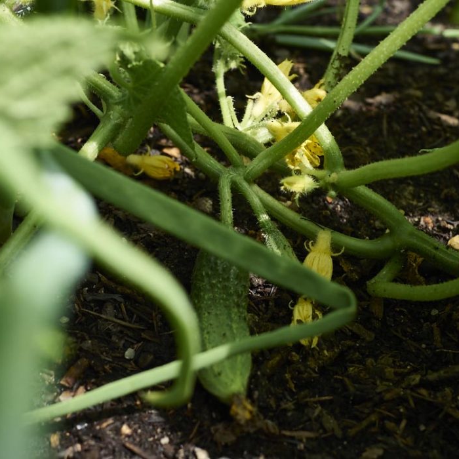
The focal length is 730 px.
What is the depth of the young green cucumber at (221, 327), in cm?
40.6
